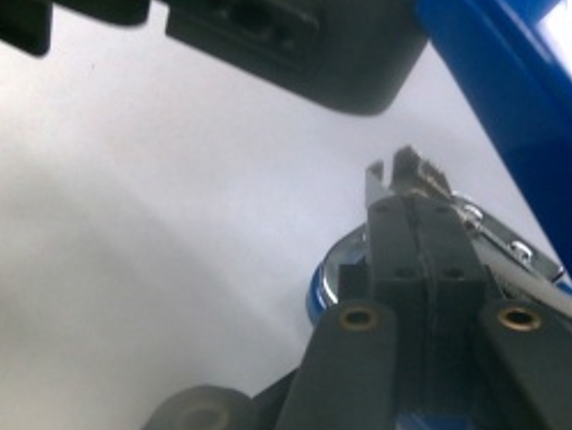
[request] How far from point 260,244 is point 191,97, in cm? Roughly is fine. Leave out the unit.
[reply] 9
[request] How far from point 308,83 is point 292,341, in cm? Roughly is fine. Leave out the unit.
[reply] 8
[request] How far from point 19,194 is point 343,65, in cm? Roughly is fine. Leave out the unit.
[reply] 15
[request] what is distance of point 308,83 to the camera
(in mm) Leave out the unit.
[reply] 85
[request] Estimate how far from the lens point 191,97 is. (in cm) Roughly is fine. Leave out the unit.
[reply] 22
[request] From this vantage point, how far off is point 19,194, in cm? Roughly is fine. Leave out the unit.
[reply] 19
